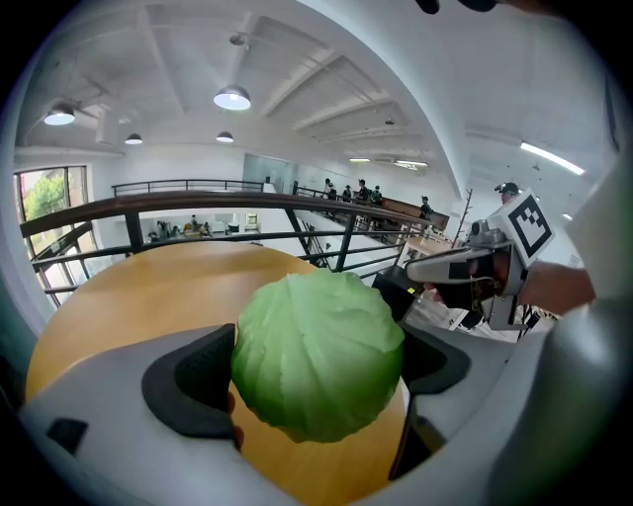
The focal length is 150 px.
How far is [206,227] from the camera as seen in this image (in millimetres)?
4381

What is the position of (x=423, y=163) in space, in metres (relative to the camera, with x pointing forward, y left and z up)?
(4.314, -3.906, 3.214)

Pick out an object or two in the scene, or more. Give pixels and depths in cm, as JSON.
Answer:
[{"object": "cabbage", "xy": [318, 350], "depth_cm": 6.1}]

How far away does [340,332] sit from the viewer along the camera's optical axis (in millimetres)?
67

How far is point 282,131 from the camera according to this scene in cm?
500.0

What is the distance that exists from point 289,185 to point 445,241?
650.0cm

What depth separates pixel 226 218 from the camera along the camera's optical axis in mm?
4942

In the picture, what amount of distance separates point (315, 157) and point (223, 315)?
7.667 m

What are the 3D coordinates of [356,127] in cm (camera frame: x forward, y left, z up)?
(429.9, -139.4, 436.0)

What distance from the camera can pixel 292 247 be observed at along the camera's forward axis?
394.9 cm

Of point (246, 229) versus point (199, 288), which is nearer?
point (199, 288)

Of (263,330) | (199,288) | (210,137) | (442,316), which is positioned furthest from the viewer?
(210,137)

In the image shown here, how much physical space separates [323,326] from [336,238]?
4.657 m

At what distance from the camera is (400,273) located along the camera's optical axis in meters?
1.333

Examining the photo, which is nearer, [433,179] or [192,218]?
[192,218]

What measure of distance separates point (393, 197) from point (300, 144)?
472.3 centimetres

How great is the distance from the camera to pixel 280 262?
59.0 cm

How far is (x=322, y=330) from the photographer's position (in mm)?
66
